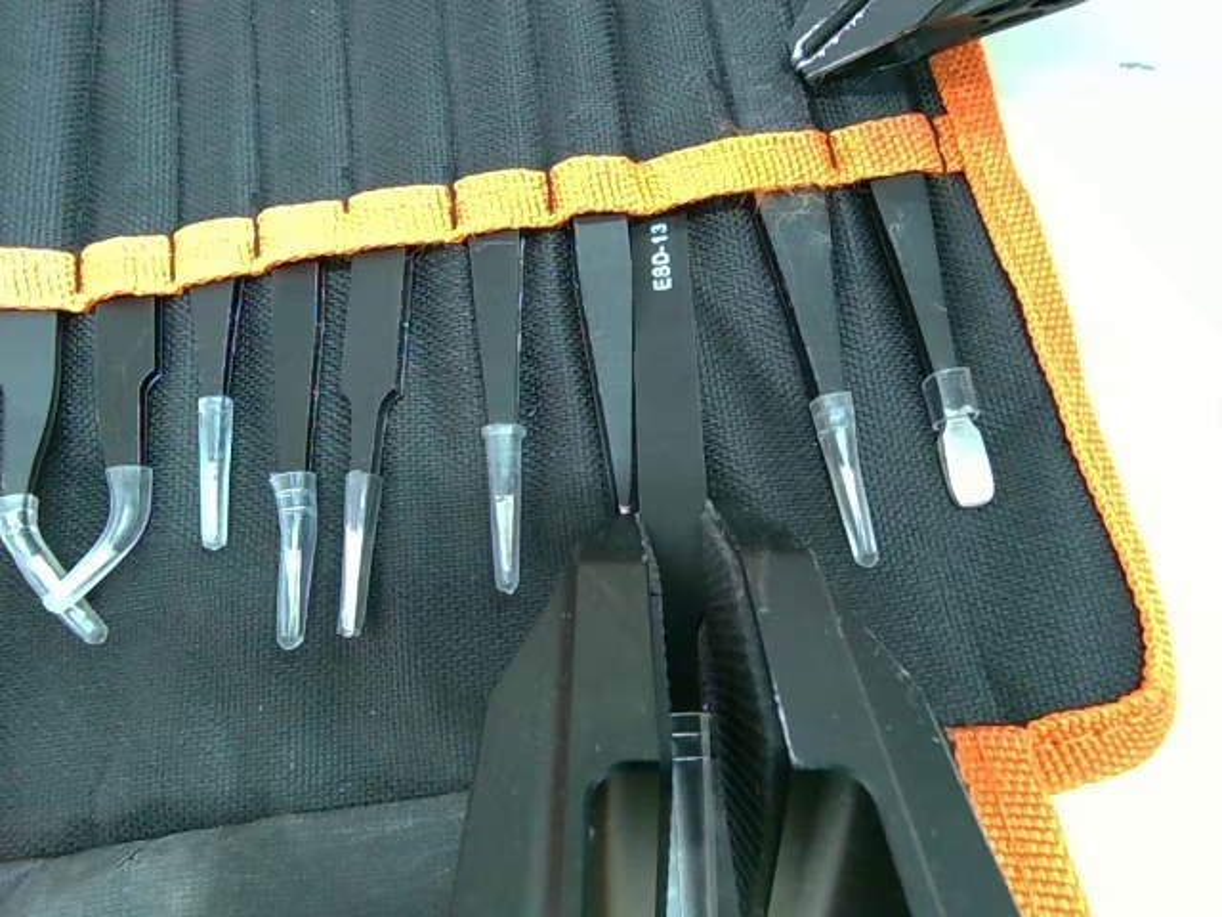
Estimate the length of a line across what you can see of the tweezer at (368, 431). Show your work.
True span ≈ 6.0 cm
Opposite edges: (351, 637), (383, 251)
Span in pixels = √((383 - 351)² + (637 - 251)²) = 387 px
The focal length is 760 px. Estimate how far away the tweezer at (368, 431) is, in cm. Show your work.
Depth = focal length · true span / span in pixels = 760 · 6.0 / 387 = 11.8 cm
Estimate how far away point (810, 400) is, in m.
0.113
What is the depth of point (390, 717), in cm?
10.6
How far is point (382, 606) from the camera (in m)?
0.109
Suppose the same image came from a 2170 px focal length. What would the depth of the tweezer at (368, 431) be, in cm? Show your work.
Depth = focal length · true span / span in pixels = 2170 · 6.0 / 387 = 33.6 cm
